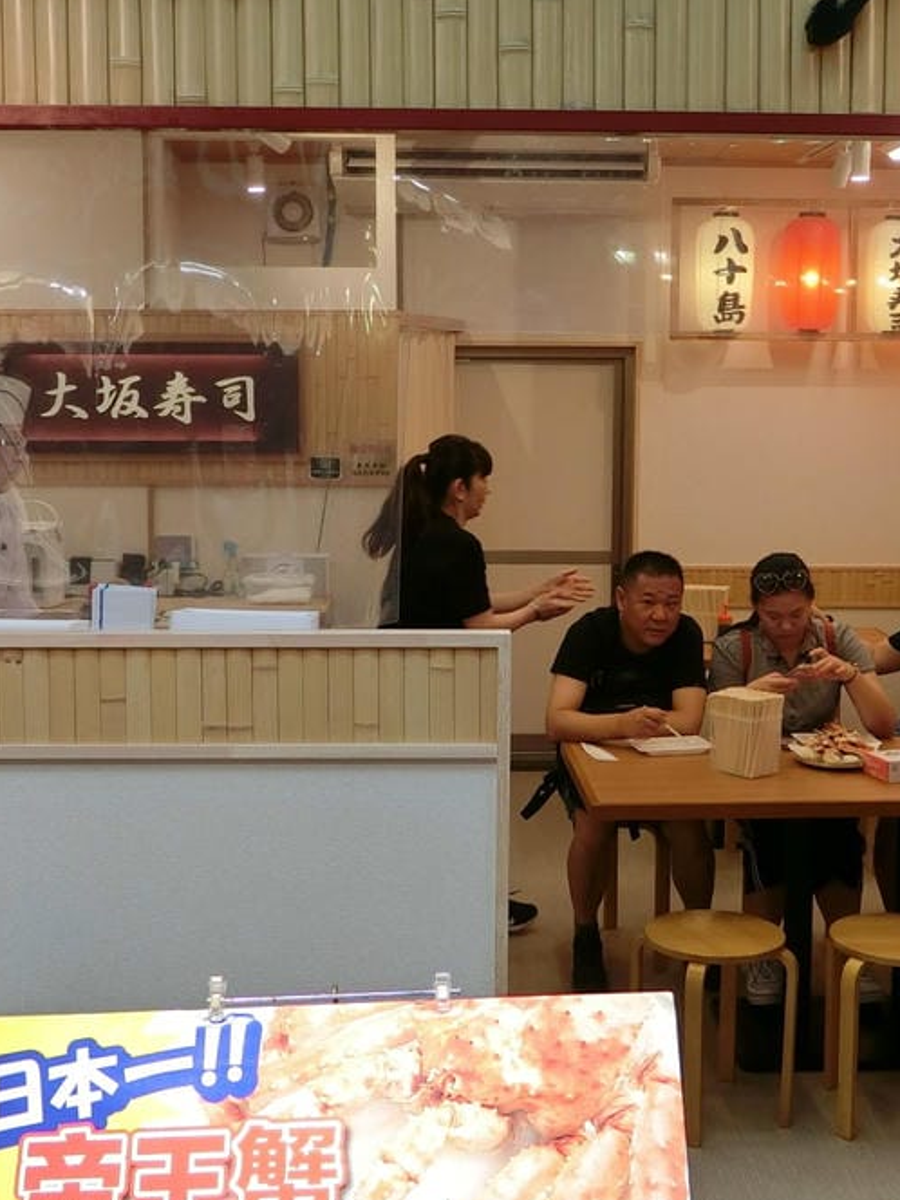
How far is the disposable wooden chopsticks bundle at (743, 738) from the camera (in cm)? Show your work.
Edges: (743, 687), (743, 778)
Real span ≈ 24.7 cm
Apparent span = 778 - 687 = 91 px
Focal length ≈ 1560 px
Distance = focal length * real span / apparent span = 1560 * 24.7 / 91 = 423.4 cm
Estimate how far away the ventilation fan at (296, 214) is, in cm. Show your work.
Edges: (265, 209), (329, 209)
Real span ≈ 27.3 cm
Apparent span = 329 - 265 = 64 px
Distance = focal length * real span / apparent span = 1560 * 27.3 / 64 = 665.4 cm
